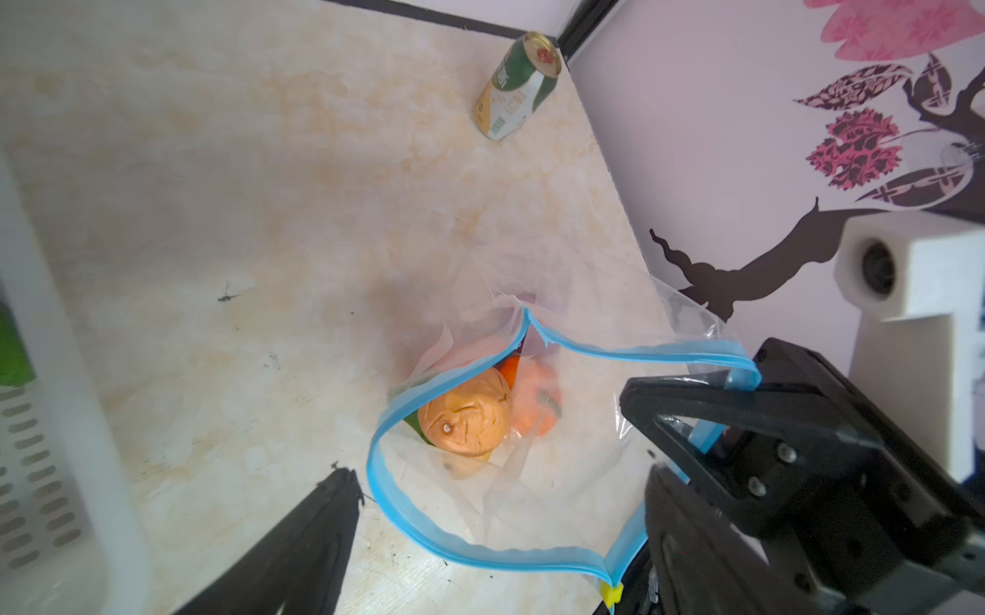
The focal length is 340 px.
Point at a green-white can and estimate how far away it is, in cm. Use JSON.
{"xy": [519, 85], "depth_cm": 39.3}
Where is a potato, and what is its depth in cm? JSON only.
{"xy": [463, 421], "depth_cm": 25.8}
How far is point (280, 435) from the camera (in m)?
0.268
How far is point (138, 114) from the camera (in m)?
0.272
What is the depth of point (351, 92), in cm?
37.7
